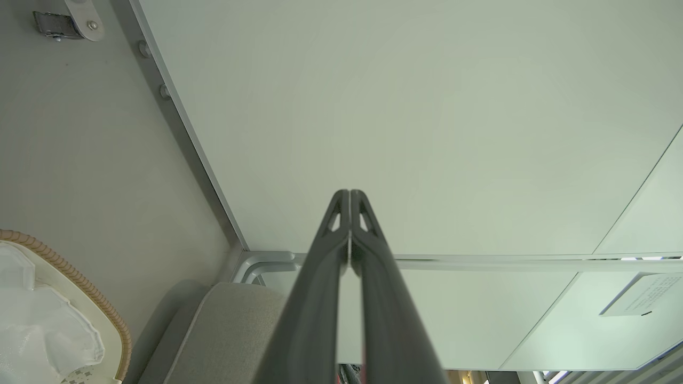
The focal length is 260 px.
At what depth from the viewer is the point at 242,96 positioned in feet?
1.84

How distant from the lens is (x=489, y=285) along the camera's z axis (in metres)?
0.85

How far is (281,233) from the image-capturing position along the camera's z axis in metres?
0.82

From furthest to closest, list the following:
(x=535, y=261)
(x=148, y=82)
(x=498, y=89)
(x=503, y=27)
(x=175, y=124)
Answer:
(x=535, y=261) → (x=175, y=124) → (x=148, y=82) → (x=498, y=89) → (x=503, y=27)

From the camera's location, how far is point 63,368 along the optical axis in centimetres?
33.5

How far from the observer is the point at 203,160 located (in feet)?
2.21

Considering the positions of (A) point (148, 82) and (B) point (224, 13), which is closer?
(B) point (224, 13)

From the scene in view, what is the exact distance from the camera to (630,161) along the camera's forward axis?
1.812ft

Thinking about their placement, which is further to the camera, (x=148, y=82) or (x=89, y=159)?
(x=148, y=82)

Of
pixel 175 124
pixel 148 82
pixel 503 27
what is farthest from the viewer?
pixel 175 124

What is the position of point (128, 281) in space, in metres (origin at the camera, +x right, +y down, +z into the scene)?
(-0.447, 0.206, 0.528)

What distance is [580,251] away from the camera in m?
0.75

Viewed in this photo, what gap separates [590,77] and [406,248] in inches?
23.46

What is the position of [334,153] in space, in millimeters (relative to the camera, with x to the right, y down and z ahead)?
(-19, -72, 630)

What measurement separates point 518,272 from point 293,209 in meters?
0.72

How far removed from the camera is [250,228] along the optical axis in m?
0.82

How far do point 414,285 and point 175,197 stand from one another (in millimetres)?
776

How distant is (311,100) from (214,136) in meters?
0.26

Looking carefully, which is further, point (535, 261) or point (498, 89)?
point (535, 261)

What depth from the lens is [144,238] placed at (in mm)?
572

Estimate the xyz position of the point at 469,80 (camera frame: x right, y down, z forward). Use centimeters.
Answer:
(24.2, -19.6, 49.4)

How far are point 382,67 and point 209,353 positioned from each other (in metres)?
0.67

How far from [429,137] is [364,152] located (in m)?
0.15
